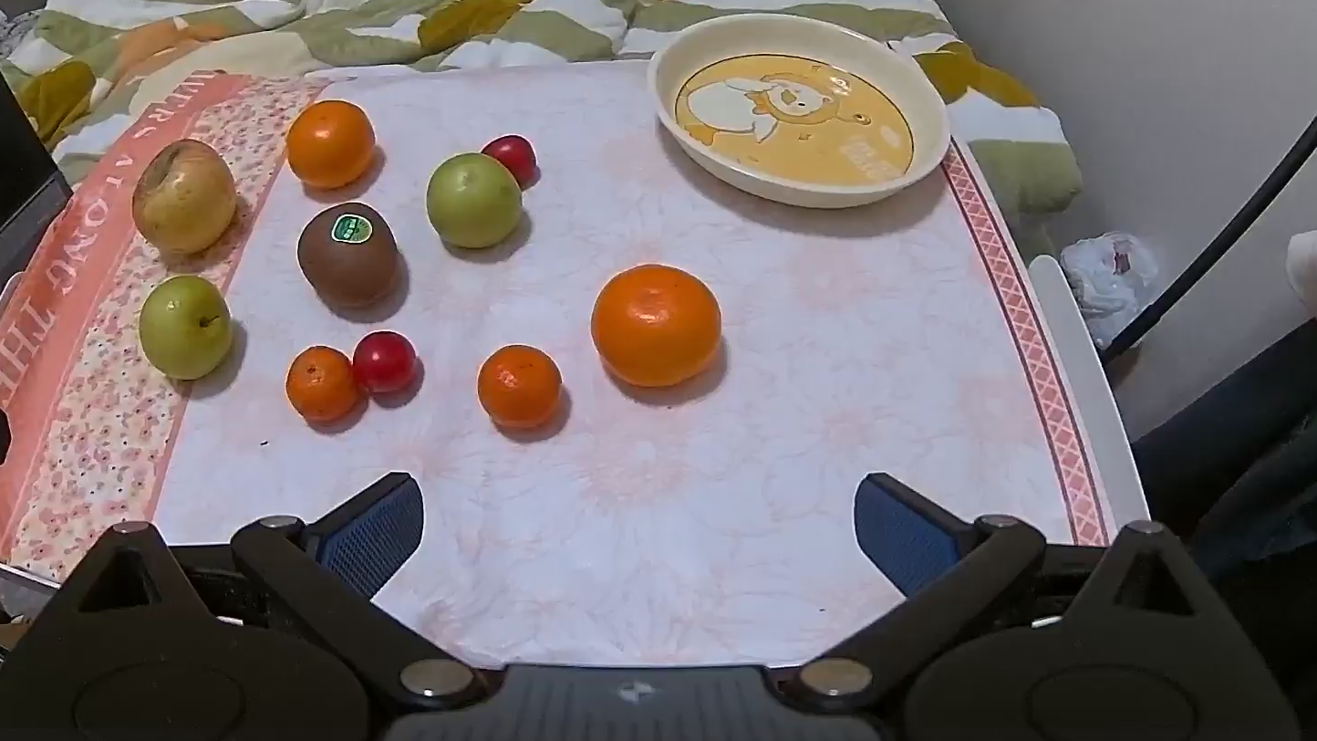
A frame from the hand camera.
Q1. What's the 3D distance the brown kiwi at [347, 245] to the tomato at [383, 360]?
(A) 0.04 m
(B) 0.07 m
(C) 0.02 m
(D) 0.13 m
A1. (B) 0.07 m

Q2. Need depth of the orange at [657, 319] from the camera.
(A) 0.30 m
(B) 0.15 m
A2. (A) 0.30 m

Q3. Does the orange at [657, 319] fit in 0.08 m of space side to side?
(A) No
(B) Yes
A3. (B) Yes

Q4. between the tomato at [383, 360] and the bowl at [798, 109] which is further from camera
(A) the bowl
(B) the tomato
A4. (A) the bowl

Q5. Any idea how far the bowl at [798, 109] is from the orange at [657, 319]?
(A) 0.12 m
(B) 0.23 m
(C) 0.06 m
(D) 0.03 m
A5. (B) 0.23 m

